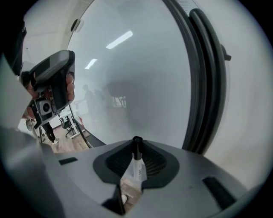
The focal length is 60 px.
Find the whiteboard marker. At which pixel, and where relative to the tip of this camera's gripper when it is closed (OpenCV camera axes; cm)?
(137,165), offset (0.7, 6.4, -0.1)

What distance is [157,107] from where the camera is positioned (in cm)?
10.1

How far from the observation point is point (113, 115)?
16.3cm

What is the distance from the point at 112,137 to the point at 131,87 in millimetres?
184

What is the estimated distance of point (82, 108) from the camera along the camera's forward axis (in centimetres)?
29.9

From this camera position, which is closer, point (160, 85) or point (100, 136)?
point (160, 85)

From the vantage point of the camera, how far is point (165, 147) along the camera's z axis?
0.071m

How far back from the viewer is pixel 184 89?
73mm

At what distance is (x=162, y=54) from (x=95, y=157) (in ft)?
0.477

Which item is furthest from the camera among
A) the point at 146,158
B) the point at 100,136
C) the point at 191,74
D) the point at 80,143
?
the point at 80,143

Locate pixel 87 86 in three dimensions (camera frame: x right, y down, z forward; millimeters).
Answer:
(-184, -83, 196)

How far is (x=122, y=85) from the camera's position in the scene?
12.0cm

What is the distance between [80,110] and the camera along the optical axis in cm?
33.6

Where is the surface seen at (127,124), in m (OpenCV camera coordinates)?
(-0.022, 0.039, 0.147)

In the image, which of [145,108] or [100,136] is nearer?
[145,108]

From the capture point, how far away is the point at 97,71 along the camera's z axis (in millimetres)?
144

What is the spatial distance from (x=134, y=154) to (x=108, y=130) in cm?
13.9

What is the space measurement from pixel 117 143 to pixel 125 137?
0.285ft
